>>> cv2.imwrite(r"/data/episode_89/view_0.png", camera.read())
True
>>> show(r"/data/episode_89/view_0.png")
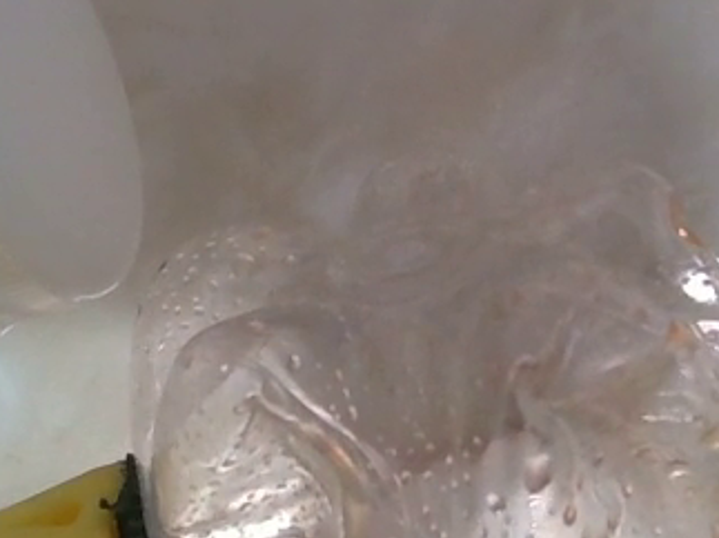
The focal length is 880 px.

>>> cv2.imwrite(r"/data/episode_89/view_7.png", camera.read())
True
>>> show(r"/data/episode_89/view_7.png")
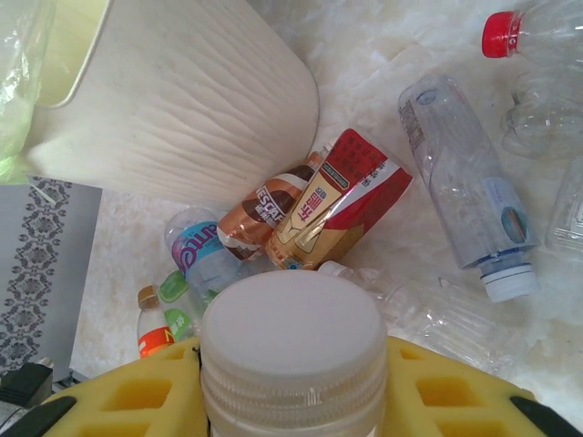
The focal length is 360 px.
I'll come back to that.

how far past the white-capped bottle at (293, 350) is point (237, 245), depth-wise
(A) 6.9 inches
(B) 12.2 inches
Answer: (B) 12.2 inches
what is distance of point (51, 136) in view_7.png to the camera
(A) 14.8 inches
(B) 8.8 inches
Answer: (B) 8.8 inches
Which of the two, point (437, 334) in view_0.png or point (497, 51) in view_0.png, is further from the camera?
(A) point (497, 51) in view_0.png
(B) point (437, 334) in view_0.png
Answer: (A) point (497, 51) in view_0.png
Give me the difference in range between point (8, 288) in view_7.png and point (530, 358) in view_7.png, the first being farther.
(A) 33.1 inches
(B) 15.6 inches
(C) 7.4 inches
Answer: (B) 15.6 inches
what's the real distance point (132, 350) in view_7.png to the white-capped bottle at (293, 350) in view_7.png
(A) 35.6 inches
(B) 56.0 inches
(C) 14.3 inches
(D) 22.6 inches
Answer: (D) 22.6 inches
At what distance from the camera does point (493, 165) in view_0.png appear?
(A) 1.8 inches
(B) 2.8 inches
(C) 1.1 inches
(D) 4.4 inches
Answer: (D) 4.4 inches
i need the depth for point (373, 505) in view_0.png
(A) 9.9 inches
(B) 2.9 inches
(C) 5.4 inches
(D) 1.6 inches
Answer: (B) 2.9 inches
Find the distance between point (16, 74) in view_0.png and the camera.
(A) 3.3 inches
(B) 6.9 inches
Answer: (A) 3.3 inches
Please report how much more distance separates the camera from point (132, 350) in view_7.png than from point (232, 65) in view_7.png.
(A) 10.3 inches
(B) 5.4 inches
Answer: (A) 10.3 inches
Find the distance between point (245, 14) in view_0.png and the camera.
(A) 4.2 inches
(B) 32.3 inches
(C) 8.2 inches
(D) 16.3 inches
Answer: (A) 4.2 inches
